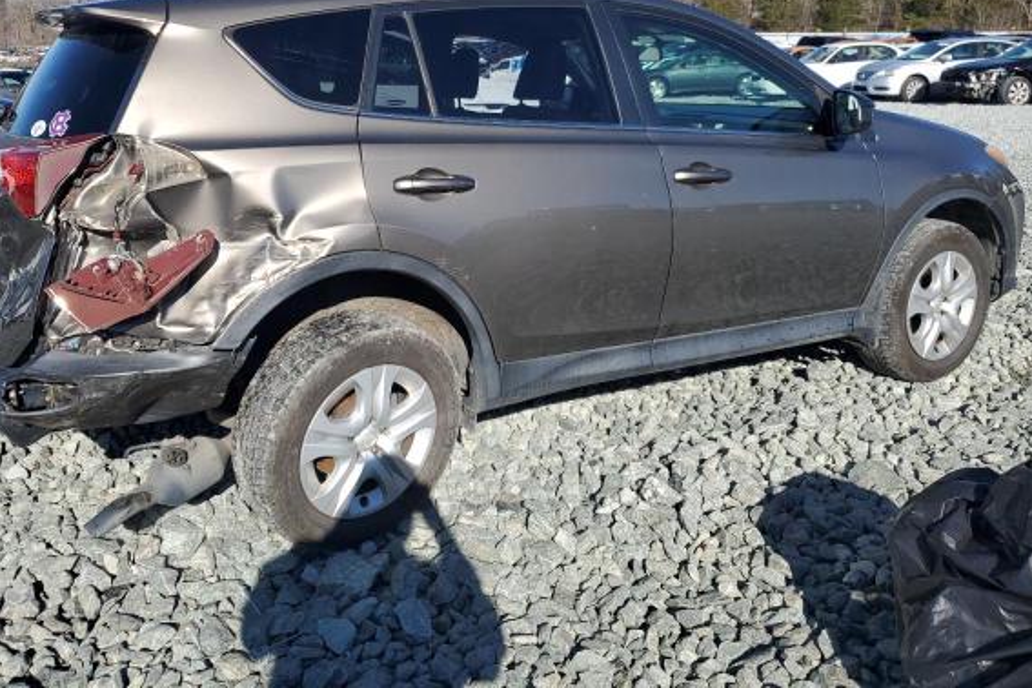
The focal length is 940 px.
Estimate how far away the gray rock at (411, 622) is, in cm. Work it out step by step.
Edge pixels: (413, 598), (414, 639)
Actual size: about 12.5 cm
Apparent size = sqrt((414 - 413)^2 + (639 - 598)^2) = 41 px
Depth = focal length * actual size / apparent size = 940 * 12.5 / 41 = 286.6 cm
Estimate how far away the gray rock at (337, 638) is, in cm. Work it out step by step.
Edge pixels: (317, 631), (357, 631)
Actual size: about 11.7 cm
Apparent size = 357 - 317 = 40 px
Depth = focal length * actual size / apparent size = 940 * 11.7 / 40 = 274.9 cm
